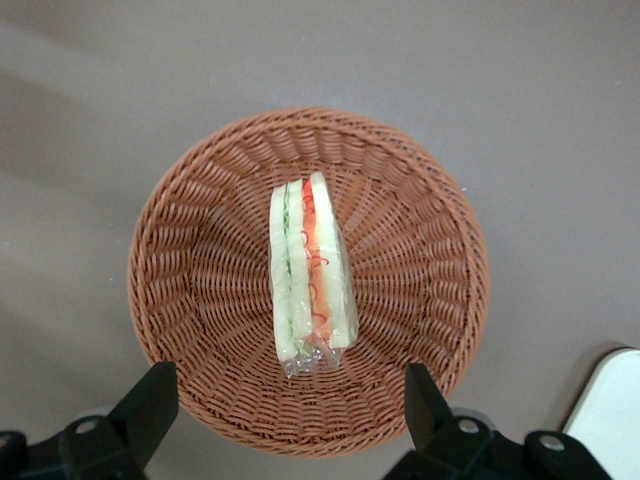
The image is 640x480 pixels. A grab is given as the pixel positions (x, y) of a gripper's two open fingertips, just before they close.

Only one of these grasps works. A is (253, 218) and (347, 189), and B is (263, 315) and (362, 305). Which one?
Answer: B

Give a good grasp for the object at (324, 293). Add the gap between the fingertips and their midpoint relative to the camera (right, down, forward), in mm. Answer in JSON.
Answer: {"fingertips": [[251, 303], [368, 292]], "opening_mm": 81, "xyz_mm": [-9, 37, 267]}

